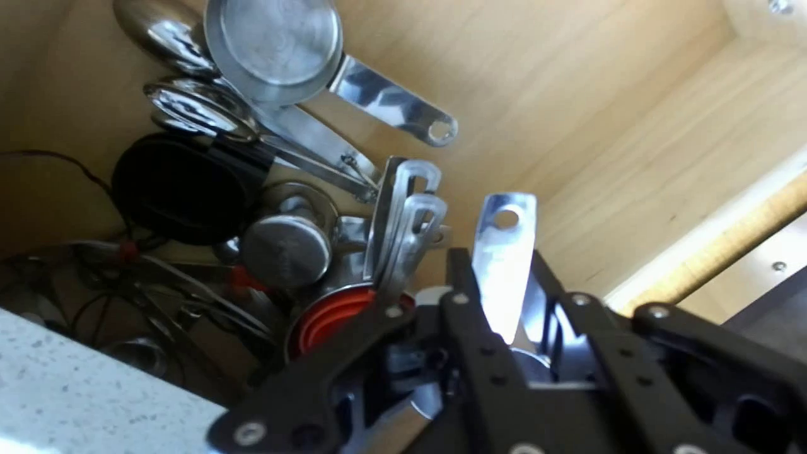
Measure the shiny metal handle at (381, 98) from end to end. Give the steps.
Actual size ≈ 6.2 cm
Edge pixels: (337, 71), (451, 140)
Size in pixels = √((451 − 337)² + (140 − 71)²) = 133 px
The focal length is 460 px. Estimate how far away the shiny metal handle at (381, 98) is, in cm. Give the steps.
Depth = focal length × actual size ÷ size in pixels = 460 × 6.2 ÷ 133 = 21.4 cm
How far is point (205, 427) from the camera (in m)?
0.155
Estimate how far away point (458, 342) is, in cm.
10.0
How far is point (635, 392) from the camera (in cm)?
8.4
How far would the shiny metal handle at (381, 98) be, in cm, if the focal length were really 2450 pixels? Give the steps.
Depth = focal length × actual size ÷ size in pixels = 2450 × 6.2 ÷ 133 = 114.2 cm
